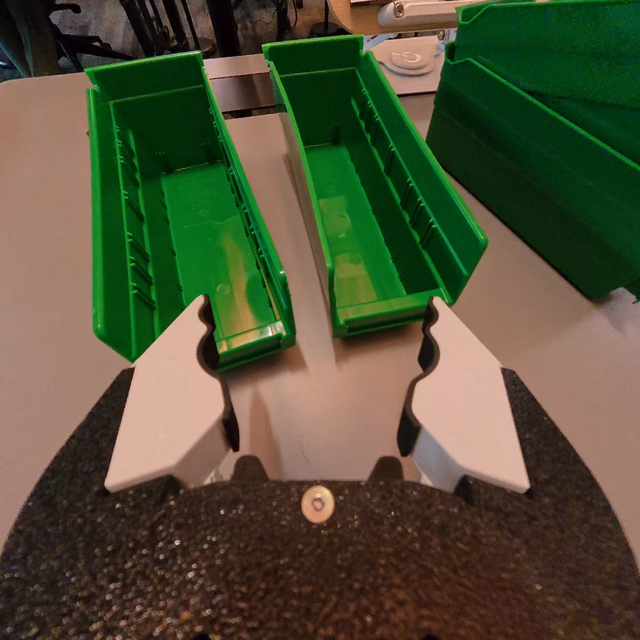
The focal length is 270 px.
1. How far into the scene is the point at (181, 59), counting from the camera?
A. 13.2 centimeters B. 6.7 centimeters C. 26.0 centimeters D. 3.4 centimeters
C
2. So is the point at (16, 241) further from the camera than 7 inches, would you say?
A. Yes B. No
A
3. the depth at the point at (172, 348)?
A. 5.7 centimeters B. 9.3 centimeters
B
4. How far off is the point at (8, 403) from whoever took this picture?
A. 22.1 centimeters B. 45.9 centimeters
A
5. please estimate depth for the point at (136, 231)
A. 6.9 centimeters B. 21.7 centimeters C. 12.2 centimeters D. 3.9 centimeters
B
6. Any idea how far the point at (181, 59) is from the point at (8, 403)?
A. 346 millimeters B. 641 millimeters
A
